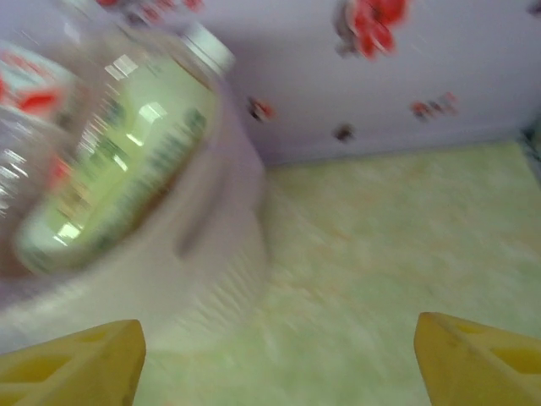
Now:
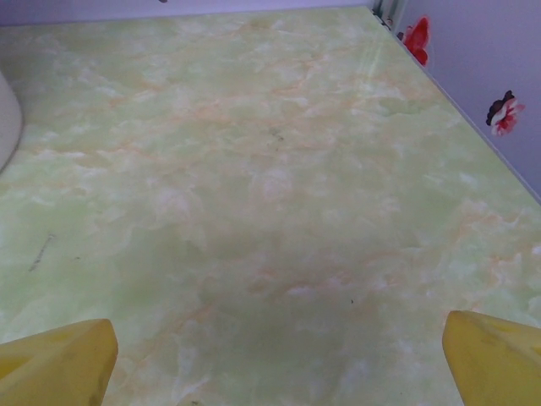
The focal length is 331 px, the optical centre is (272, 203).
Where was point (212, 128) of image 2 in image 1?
[385, 280]
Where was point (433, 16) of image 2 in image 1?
out of view
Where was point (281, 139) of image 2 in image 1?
[433, 294]
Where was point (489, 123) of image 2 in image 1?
out of view
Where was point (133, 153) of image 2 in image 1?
[337, 295]
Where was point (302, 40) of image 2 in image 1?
[453, 188]
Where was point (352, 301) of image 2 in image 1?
out of view
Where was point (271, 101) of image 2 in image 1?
[426, 256]
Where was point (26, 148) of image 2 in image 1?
[276, 283]
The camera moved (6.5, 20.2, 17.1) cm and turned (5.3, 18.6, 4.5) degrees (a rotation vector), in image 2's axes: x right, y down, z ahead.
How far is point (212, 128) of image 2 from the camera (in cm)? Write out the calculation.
Match in image 1: (385, 280)
Lens distortion: small
With the camera's turn undone = (385, 280) rotated by (-5.3, -18.6, -4.5) degrees = (281, 303)
Disparity in y = 303 − 128 = 175 px
Pixels from centre = 303 − 203 = 100 px
Depth = (focal length × move down − pixels from centre × move ahead) ÷ disparity = (331 × 20.2 − 100 × 17.1) ÷ 175 = (6686.2 − 1710) ÷ 175 = 4976.2 ÷ 175 = 28.4 cm
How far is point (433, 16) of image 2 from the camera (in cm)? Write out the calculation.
Match in image 1: out of view, so can't triangulate
Depth ≈ 42.1 cm
